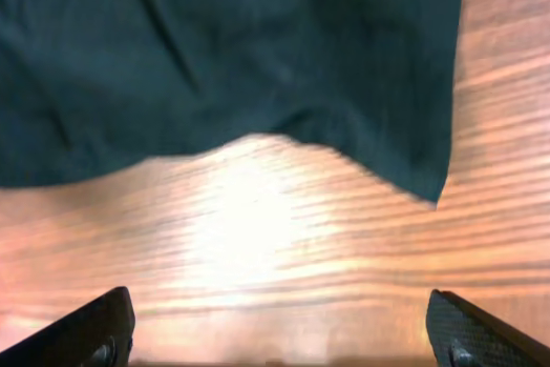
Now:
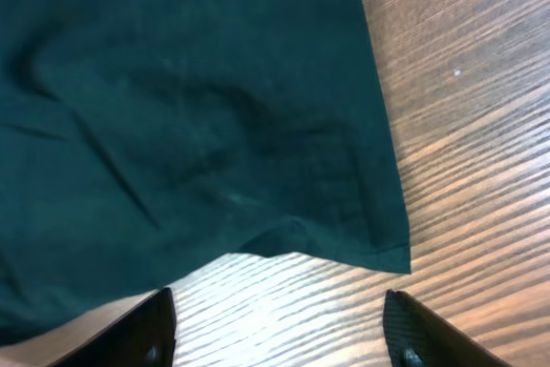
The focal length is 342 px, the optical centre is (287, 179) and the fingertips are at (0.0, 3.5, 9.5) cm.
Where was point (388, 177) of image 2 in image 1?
[442, 95]
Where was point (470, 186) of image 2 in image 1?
[523, 125]
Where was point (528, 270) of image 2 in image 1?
[548, 223]
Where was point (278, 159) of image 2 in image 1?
[339, 41]
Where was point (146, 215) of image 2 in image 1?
[186, 76]
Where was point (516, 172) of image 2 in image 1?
out of view
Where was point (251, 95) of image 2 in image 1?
out of view
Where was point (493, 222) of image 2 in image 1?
[532, 168]
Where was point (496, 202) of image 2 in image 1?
[544, 147]
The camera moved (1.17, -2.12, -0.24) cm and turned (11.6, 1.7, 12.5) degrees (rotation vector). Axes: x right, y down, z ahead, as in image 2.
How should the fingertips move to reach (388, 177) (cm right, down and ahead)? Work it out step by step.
Match in image 1: (442, 95)
Lens distortion: small
With the camera's turn undone = (442, 95) rotated by (-11.6, -1.7, -12.5) degrees = (411, 137)
Shift in y = 137 - 177 = -40 px
Pixels from centre = 137 - 179 = -42 px
Depth = (focal length * move down - pixels from centre * move ahead) / shift = (342 * (-2.12) - (-42) * (-0.24)) / (-40) = (-725.04 - 10.08) / (-40) = -735.12 / (-40) = 18.4 cm
Right of the camera = (x - centre x) * depth / focal length = (388 - 287) * 18.4 / 342 = 5.4 cm
Down from the camera = (y - centre y) * depth / focal length = (177 - 179) * 18.4 / 342 = -0.1 cm
From the fingertips = (right, down, depth) - fingertips = (5.4, -0.1, 18.4) - (0.0, 3.5, 9.5) = (5.4, -3.6, 8.9) cm
Between the fingers? no
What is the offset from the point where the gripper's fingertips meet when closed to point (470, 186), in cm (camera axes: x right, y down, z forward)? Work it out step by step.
Match in image 1: (523, 125)
Lens distortion: small
With the camera's turn undone = (523, 125) rotated by (-11.6, -1.7, -12.5) degrees = (494, 148)
Shift in y = 148 - 186 = -38 px
Pixels from centre = 148 - 179 = -31 px
Depth = (focal length * move down - pixels from centre * move ahead) / shift = (342 * (-2.12) - (-31) * (-0.24)) / (-38) = (-725.04 - 7.44) / (-38) = -732.48 / (-38) = 19.3 cm
Right of the camera = (x - centre x) * depth / focal length = (470 - 287) * 19.3 / 342 = 10.3 cm
Down from the camera = (y - centre y) * depth / focal length = (186 - 179) * 19.3 / 342 = 0.4 cm
From the fingertips = (right, down, depth) - fingertips = (10.3, 0.4, 19.3) - (0.0, 3.5, 9.5) = (10.3, -3.1, 9.8) cm
Between the fingers? no
